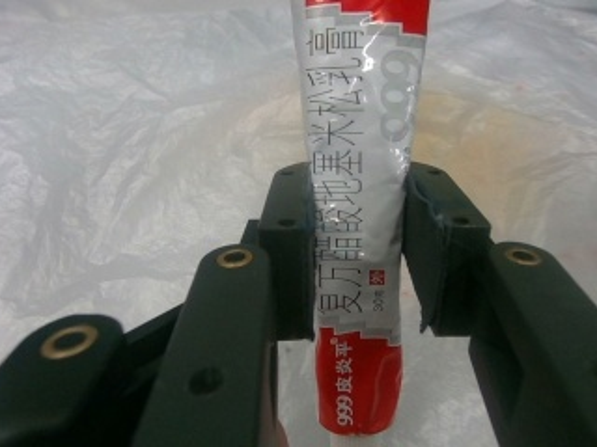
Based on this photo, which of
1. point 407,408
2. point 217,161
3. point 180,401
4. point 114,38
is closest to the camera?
point 180,401

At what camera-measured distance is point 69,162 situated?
7.23 inches

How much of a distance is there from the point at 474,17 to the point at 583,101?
0.10 meters

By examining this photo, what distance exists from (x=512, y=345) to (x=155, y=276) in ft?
0.40

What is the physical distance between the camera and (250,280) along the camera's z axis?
71mm

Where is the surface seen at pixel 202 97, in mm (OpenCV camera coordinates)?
(-47, -62, 204)

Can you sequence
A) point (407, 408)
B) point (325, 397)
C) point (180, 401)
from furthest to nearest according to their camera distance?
point (407, 408) > point (325, 397) > point (180, 401)

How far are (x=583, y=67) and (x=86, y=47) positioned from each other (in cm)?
28.7

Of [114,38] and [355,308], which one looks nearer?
[355,308]

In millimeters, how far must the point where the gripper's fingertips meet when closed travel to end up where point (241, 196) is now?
77

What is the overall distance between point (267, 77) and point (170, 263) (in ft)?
0.38

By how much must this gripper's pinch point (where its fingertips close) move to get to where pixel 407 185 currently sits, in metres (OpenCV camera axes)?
(0.011, -0.004, -0.014)

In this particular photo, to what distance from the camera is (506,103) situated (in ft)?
0.68

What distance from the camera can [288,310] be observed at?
0.274 feet

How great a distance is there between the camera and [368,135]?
0.289ft

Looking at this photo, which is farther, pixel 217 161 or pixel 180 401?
pixel 217 161

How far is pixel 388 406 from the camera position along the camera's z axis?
10.0 centimetres

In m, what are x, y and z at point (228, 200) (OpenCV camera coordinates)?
(-0.029, -0.010, 0.172)

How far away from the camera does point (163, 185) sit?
6.86 inches

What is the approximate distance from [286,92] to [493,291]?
0.17 metres

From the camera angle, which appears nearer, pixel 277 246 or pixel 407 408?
pixel 277 246

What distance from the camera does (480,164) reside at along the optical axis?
182mm

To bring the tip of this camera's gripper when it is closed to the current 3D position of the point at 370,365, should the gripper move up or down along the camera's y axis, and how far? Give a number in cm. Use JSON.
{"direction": "down", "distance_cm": 3.9}

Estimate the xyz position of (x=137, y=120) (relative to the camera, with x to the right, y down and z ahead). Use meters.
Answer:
(-0.074, -0.048, 0.196)

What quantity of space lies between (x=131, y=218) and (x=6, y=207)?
52mm

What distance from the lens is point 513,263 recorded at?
0.227ft

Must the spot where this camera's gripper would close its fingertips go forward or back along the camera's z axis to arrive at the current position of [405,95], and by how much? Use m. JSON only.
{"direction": "back", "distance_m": 0.020}
